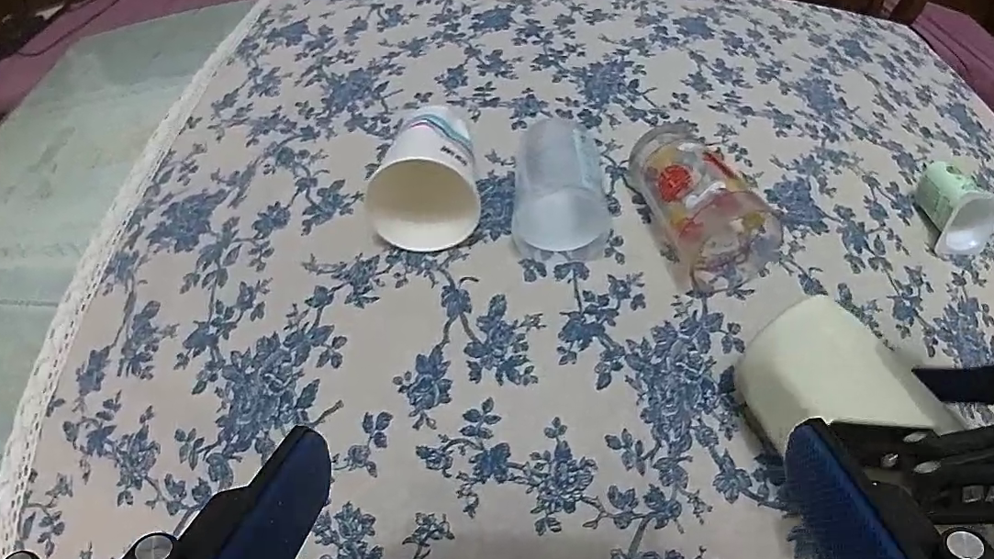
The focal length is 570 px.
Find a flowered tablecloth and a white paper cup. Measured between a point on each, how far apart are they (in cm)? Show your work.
Flowered tablecloth: at (468, 380), depth ~ 29.5 cm
White paper cup: at (427, 192), depth ~ 32.8 cm
Difference across the image ~ 10.9 cm
Depth difference = 32.8 - 29.5 = 3.3 cm
Total distance = sqrt(difference across the image**2 + depth difference**2) = sqrt(10.9**2 + 3.3**2) = 11.4 cm
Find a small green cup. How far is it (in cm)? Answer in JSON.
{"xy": [956, 207], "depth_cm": 35.6}
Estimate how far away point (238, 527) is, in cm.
7.2
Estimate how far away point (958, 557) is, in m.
0.061
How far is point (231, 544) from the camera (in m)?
0.068
